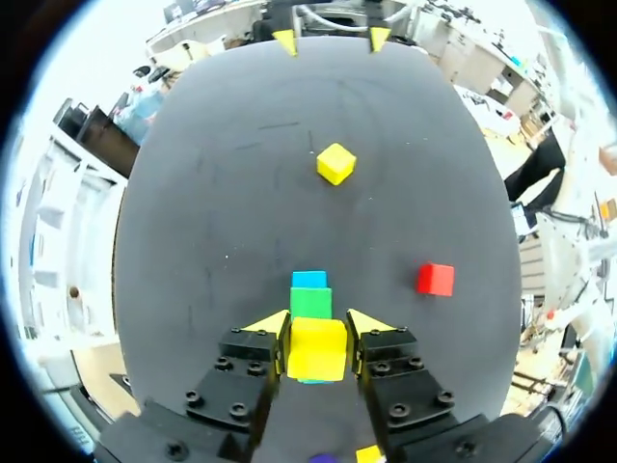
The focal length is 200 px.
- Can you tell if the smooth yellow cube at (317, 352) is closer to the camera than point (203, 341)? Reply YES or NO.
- YES
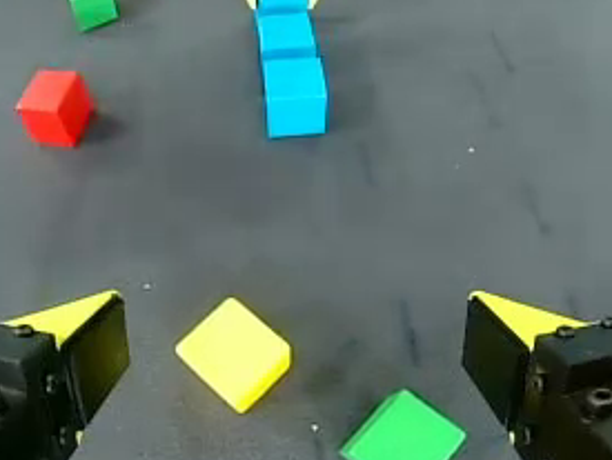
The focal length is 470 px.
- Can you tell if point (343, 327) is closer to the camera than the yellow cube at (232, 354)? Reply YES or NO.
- NO
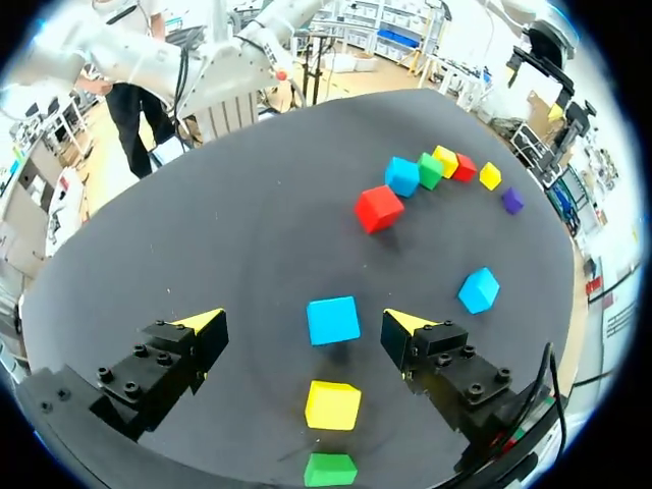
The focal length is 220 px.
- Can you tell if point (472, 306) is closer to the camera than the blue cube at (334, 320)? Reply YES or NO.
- NO
